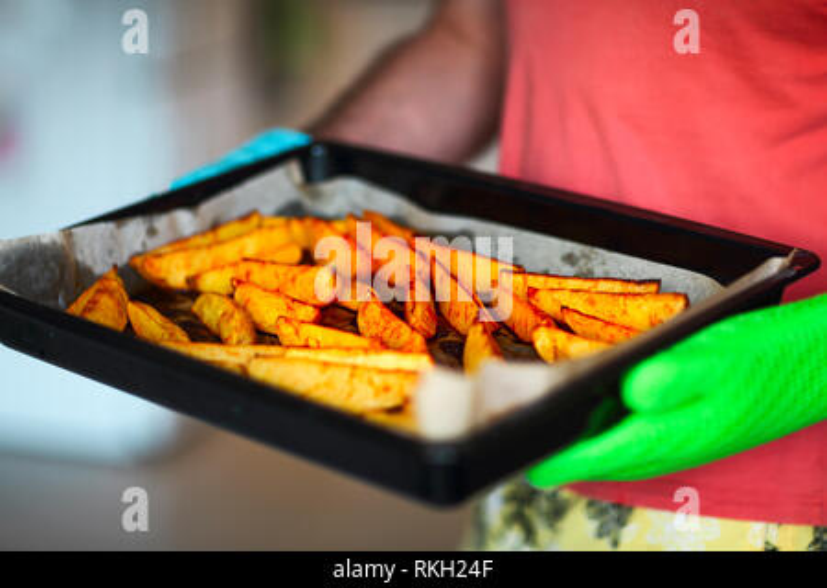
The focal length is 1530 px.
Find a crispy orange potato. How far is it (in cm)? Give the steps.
Pixel: (309, 355)
Opposite edges: (166, 346), (432, 361)
Apparent span = √((432 − 166)² + (361 − 346)²) = 266 px
Physical span ≈ 11.5 cm
Distance = focal length × physical span ÷ apparent span = 1530 × 11.5 ÷ 266 = 66.1 cm
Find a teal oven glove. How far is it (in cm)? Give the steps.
Pixel: (249, 153)
Opposite edges: (173, 184), (302, 133)
Apparent span = √((302 − 173)² + (184 − 133)²) = 139 px
Physical span ≈ 8.2 cm
Distance = focal length × physical span ÷ apparent span = 1530 × 8.2 ÷ 139 = 90.3 cm
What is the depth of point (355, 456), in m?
0.587
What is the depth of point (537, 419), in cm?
59.1
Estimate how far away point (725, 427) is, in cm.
64.4
